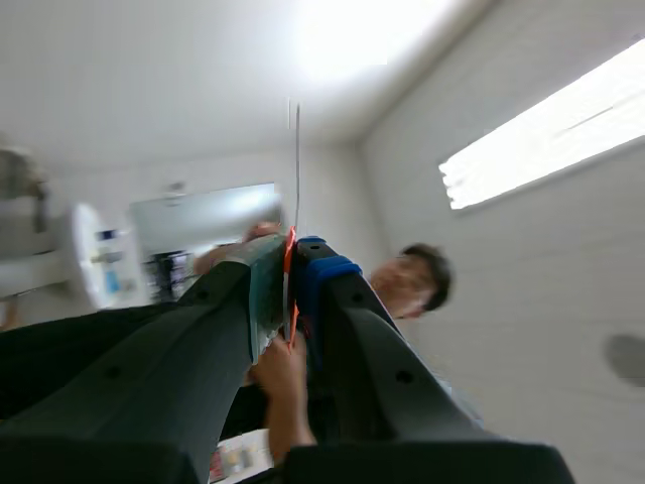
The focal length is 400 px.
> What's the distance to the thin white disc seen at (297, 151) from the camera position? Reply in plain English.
The camera is 2.54 metres from the thin white disc seen at (297, 151).
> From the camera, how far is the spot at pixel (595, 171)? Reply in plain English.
It's roughly 1.34 metres from the lens.
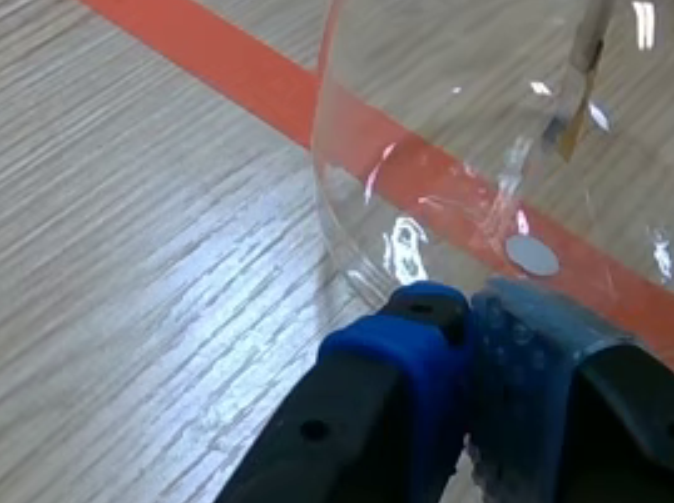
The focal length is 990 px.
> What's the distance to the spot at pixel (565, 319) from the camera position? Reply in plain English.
The camera is 0.13 metres from the spot at pixel (565, 319).
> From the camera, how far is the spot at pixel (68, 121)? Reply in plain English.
It's roughly 0.23 metres from the lens.
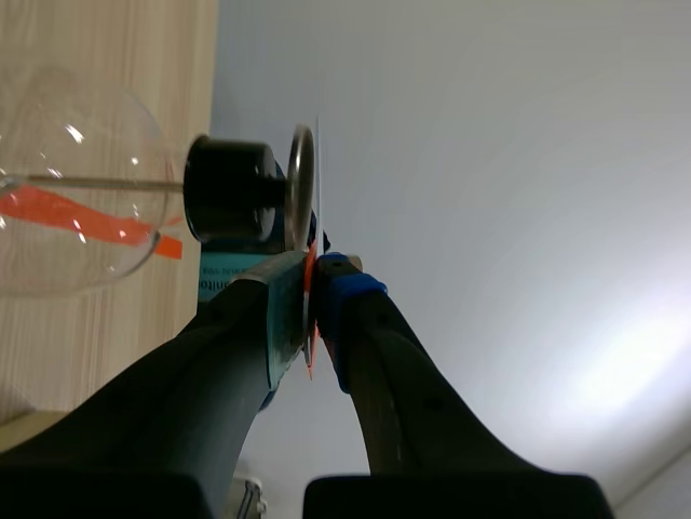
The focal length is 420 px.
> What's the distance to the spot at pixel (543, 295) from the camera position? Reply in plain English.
The camera is 1.26 metres from the spot at pixel (543, 295).
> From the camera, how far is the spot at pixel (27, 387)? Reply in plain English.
It's roughly 0.23 metres from the lens.
